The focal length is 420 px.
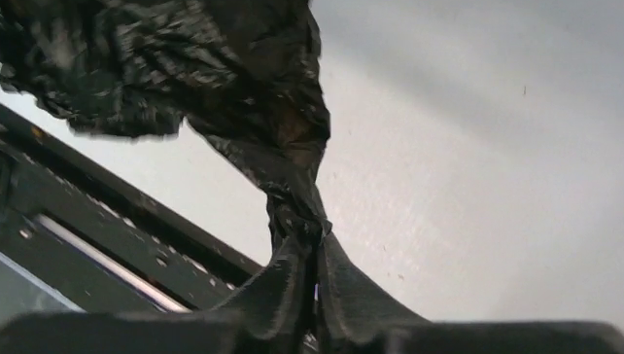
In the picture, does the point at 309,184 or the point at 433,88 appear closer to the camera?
the point at 309,184

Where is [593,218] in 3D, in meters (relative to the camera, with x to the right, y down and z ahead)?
(0.181, 0.027, 0.265)

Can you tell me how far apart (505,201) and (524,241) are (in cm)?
3.1

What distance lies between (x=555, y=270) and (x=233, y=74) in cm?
26.0

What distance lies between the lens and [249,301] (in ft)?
0.267

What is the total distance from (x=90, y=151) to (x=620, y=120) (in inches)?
16.07

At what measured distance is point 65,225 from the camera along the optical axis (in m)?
0.407

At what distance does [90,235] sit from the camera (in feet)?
1.305

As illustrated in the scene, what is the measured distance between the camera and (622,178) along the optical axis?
10.07 inches

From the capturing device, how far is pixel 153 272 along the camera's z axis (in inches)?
15.08

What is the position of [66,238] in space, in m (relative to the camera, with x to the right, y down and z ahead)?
(-0.240, 0.060, 0.407)

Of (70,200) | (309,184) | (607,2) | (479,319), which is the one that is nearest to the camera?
(309,184)

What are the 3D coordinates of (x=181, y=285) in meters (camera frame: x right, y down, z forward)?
(-0.118, 0.098, 0.376)

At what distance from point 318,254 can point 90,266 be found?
0.366 meters

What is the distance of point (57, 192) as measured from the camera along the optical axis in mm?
399

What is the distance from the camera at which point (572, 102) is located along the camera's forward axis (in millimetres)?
256

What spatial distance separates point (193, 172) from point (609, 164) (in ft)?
0.979

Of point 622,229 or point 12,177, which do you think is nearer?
point 622,229

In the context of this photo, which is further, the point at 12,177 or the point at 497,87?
the point at 12,177

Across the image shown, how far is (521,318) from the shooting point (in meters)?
0.292

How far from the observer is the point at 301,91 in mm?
132

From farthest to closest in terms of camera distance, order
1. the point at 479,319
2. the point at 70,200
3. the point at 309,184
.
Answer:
the point at 70,200
the point at 479,319
the point at 309,184

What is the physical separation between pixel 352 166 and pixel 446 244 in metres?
0.088
